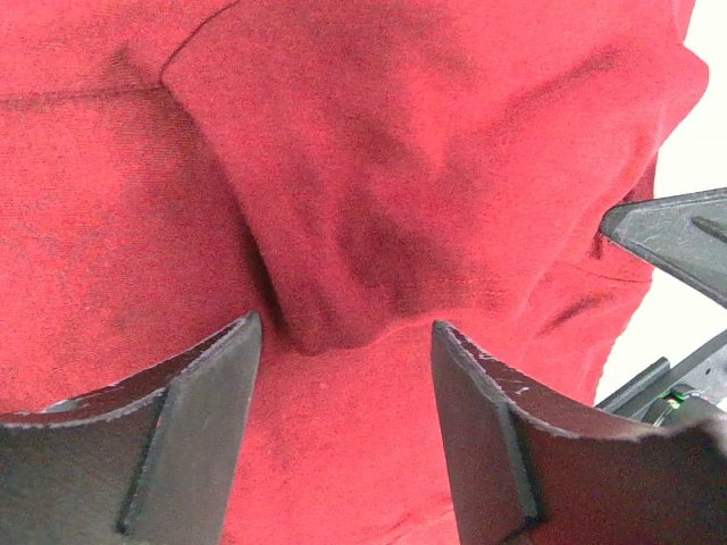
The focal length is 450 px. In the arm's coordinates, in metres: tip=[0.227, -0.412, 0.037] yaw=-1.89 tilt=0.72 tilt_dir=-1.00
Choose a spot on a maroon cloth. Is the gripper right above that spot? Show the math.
Maroon cloth: pixel (361, 170)
Where the gripper would land: (330, 316)
Offset right in the image ≈ 0.012 m
Offset up in the image ≈ 0.049 m
Image right, in the arm's axes = (cos(yaw), sin(yaw)) = (cos(-1.89), sin(-1.89)) = (-0.314, -0.949)
Image up, in the arm's axes = (-sin(yaw), cos(yaw)) = (0.949, -0.314)
Move = offset right · image right + offset up · image up = 0.012 · (-0.314, -0.949) + 0.049 · (0.949, -0.314) = (0.043, -0.027) m
New position = tip + move = (0.227, -0.412) + (0.043, -0.027) = (0.270, -0.439) m
Distance to move = √(0.043² + (-0.027)²) = 0.051 m
Lined up (within 0.02 m)? 0.051 ≥ 0.02, so no
